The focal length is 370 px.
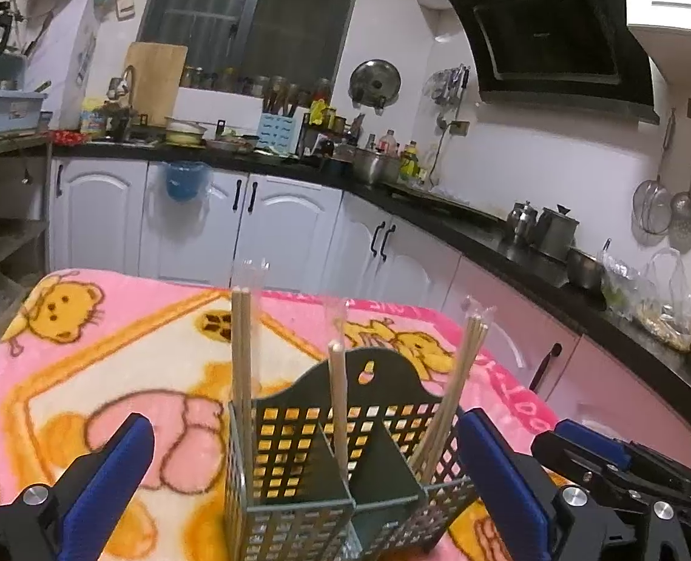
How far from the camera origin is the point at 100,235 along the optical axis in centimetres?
129.6

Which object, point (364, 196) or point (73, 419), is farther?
point (364, 196)

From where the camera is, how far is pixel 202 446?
1.003 feet

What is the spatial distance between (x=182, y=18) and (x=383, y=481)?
7.755ft

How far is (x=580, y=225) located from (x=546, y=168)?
284 millimetres

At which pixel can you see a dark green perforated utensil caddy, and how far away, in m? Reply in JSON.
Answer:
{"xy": [337, 489], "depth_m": 0.201}

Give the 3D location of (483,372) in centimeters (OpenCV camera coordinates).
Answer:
(23.6, 14.9, 58.7)

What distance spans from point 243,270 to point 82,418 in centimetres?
133.4

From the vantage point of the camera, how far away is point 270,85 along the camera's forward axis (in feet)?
6.05

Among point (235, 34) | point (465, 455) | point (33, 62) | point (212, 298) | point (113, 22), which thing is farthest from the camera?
point (235, 34)

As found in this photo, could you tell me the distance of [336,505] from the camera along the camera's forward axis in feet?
0.58

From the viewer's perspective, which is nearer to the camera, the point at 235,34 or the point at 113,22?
the point at 113,22

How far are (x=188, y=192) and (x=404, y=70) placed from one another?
4.920 ft

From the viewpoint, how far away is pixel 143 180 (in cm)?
128.1

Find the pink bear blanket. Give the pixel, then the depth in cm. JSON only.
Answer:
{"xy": [70, 392], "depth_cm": 30.1}

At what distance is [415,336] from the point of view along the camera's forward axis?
0.67 metres

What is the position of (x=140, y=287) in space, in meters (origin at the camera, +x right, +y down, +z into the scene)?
(-0.336, 0.006, 0.552)

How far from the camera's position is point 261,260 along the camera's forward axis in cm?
159.5

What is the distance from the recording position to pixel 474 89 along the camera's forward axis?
1665mm
